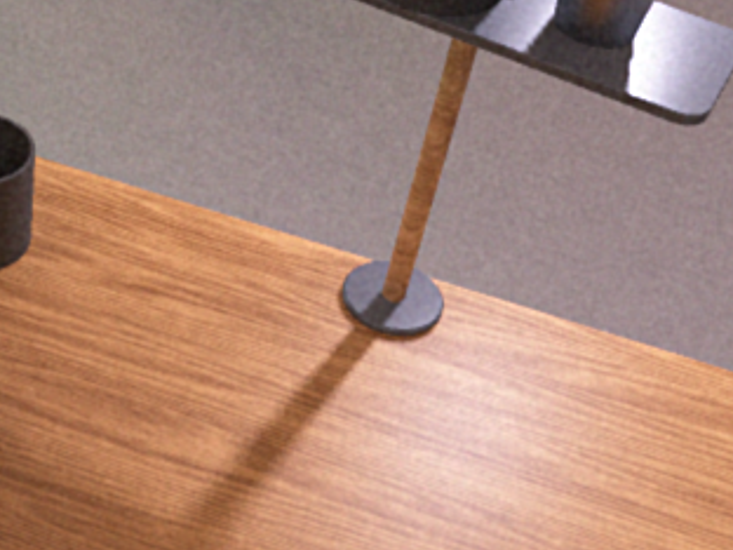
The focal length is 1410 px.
The distance from the camera to pixel (391, 34) is 2.56 metres.
Comparing pixel (424, 522) and pixel (691, 283), the more distant object is pixel (691, 283).
Along the camera's viewing axis, pixel (379, 22) is 2.58 metres out.
The depth of pixel (701, 161) minus the depth of pixel (405, 452) comes out to 1.50 metres.
Pixel (520, 85) lies at roughly 2.51 metres from the camera.
Pixel (701, 161) and pixel (424, 522) sit about 1.65 metres from each other.
